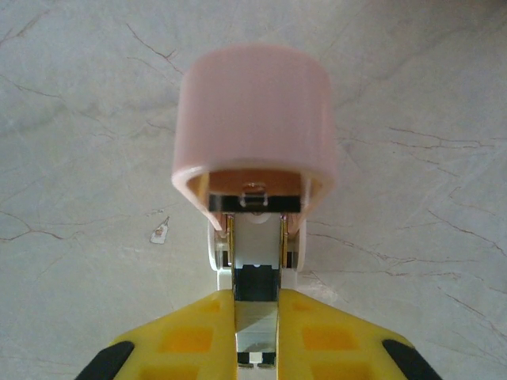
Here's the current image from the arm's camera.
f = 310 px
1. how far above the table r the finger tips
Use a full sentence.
To bring its tips level with the table, the hand must descend 22 mm.
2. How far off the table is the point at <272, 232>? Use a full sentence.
The point at <272, 232> is 23 mm above the table.
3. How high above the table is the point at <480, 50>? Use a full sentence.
Relative to the table, the height of the point at <480, 50> is 0 mm.
